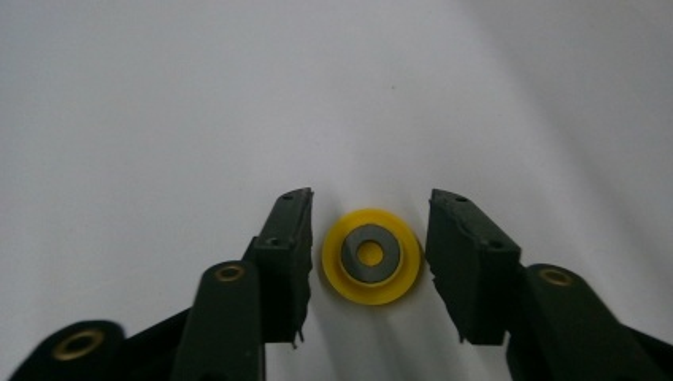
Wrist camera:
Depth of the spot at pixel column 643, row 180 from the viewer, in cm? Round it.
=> Approximately 12 centimetres
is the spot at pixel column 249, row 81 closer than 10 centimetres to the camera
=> No
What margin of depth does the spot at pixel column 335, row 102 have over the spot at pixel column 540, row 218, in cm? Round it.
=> Approximately 2 centimetres
